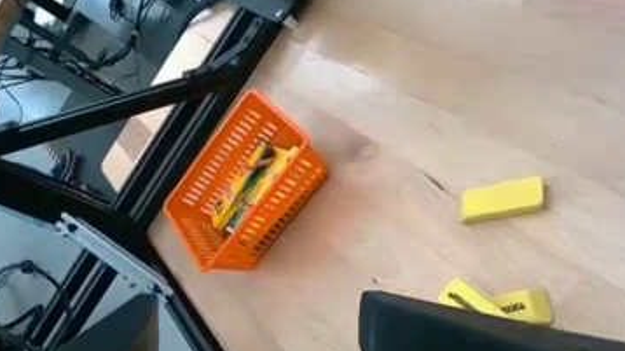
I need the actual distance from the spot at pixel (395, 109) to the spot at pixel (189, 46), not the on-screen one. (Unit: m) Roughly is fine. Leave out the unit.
0.37
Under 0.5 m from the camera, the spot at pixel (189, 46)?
No
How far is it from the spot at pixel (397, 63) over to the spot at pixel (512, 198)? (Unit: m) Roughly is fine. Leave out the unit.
0.18
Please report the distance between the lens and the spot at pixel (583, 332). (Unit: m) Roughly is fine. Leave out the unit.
0.36
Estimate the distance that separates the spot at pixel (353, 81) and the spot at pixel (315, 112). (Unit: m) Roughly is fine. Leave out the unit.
0.05
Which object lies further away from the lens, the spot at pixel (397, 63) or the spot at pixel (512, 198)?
spot at pixel (397, 63)
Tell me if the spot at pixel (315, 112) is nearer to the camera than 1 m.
Yes
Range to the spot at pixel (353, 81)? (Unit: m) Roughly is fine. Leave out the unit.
0.56
